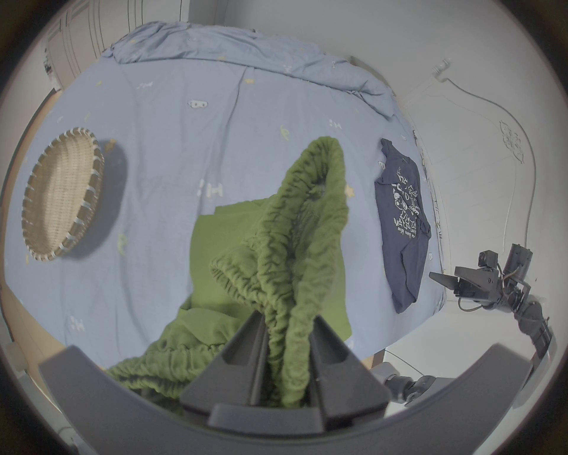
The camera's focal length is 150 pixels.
**Question:** Would you say the surface at (156, 283) is behind the surface at (188, 192), depth-wise, from the camera's view? Reply YES or NO.
**Answer:** NO.

**Question:** Would you say the surface at (360, 338) is behind the surface at (367, 146), depth-wise, from the camera's view? Reply YES or NO.
**Answer:** NO.

**Question:** Would you say the surface at (242, 166) is behind the surface at (292, 98), depth-wise, from the camera's view? Reply YES or NO.
**Answer:** NO.

**Question:** Measure the straight-line distance from the surface at (188, 192) to the surface at (367, 146).
**Answer:** 56.1 centimetres.

**Question:** i need the depth for the surface at (265, 169)
**Answer:** 30.9 centimetres.

